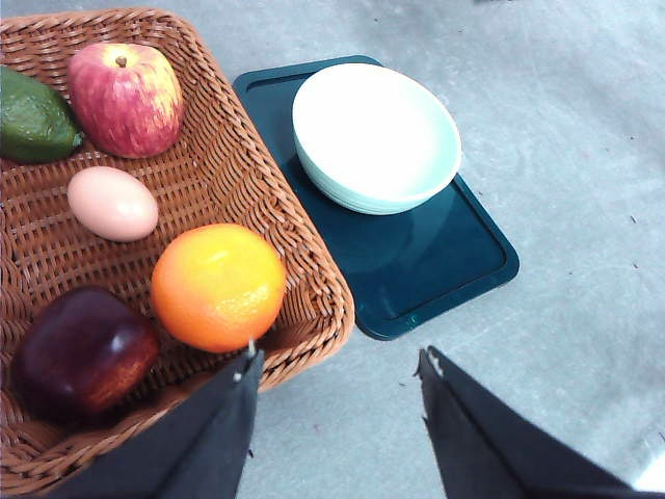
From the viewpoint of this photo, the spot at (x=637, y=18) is 73.5 cm away.
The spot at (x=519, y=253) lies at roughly 42.8 cm from the camera.
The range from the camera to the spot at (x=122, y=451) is 7.9 cm.
